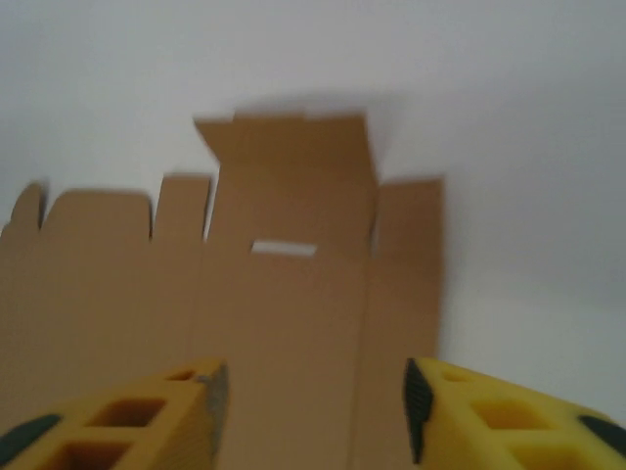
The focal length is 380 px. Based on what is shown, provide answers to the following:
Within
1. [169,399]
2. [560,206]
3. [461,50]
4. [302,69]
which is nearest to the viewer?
[169,399]

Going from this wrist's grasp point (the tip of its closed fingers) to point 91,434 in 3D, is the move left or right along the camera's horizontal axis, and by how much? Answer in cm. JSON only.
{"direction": "left", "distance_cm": 3.6}

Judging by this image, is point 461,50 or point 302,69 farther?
point 302,69

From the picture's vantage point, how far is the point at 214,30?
10.35 inches

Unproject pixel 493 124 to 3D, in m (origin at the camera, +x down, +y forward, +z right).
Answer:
(-0.056, 0.193, 0.091)

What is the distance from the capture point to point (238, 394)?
0.207 meters

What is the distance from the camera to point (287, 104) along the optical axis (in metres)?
0.233

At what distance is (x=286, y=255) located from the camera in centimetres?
21.4

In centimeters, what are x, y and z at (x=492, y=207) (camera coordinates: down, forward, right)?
(-1.3, 18.6, 8.7)

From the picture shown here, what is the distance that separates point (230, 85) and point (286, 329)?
160mm

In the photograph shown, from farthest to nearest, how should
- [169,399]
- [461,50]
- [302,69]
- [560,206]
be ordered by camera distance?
[302,69]
[461,50]
[560,206]
[169,399]

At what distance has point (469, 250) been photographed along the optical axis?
18.5cm

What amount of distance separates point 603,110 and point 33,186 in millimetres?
370

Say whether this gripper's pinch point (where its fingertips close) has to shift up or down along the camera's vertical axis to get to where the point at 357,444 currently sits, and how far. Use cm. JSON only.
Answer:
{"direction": "down", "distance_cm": 6.6}

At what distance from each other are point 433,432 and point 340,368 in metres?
0.123

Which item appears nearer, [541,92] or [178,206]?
[541,92]

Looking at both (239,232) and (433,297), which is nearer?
(433,297)

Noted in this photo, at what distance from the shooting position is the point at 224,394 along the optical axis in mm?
92

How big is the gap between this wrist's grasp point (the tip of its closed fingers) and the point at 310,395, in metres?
0.112

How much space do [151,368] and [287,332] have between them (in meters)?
0.090

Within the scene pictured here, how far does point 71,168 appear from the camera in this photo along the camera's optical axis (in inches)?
11.05

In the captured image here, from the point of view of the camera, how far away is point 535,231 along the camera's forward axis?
17.8 centimetres

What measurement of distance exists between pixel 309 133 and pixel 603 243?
0.147m

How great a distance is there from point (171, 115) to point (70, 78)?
11.2cm

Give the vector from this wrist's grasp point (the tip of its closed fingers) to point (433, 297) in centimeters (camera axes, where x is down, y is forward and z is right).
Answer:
(-0.5, 9.3, 5.7)

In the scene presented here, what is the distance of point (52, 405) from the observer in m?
0.245

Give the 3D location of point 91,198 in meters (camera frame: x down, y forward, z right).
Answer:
(-0.026, 0.269, -0.159)
